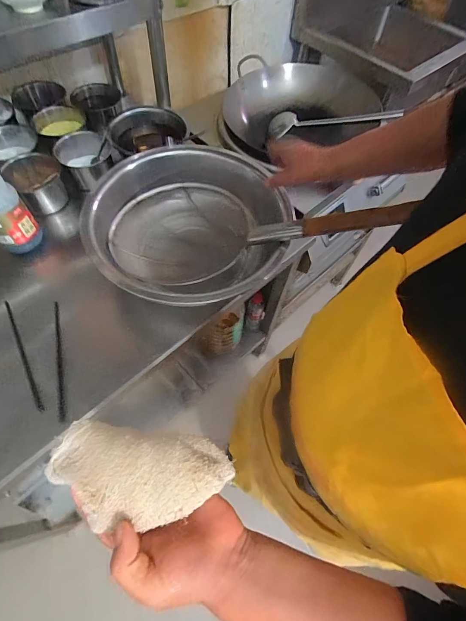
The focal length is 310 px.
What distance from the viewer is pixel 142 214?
0.684 meters

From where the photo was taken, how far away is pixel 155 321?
0.841 meters

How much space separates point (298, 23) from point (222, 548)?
1684mm

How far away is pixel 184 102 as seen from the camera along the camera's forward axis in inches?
46.47

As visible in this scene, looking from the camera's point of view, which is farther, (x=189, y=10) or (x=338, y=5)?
(x=338, y=5)

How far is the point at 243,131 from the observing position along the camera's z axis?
0.937 m

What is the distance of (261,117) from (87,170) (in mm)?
532

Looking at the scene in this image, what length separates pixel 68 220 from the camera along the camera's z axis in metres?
0.746

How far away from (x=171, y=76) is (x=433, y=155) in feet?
3.209

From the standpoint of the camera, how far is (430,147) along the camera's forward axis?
44.2cm

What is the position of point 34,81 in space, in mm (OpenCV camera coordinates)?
(-507, -585, 802)

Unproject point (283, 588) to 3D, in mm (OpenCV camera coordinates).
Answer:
(40, 221, 249)

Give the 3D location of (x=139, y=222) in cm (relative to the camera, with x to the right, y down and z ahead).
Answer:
(-20.3, -19.1, 68.1)

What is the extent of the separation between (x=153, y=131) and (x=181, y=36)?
39.7cm

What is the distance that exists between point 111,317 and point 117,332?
4.0 centimetres

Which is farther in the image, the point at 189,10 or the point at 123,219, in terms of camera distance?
the point at 189,10

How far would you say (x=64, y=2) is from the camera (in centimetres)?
59.1

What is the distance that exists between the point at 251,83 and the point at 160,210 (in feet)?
1.693

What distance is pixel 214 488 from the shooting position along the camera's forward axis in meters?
0.266

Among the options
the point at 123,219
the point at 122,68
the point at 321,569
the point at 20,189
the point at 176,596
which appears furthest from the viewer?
the point at 122,68

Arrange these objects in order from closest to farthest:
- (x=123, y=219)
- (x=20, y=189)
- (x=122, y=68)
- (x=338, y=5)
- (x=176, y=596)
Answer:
(x=176, y=596) < (x=123, y=219) < (x=20, y=189) < (x=122, y=68) < (x=338, y=5)

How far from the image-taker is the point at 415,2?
1463mm

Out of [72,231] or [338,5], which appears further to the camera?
[338,5]
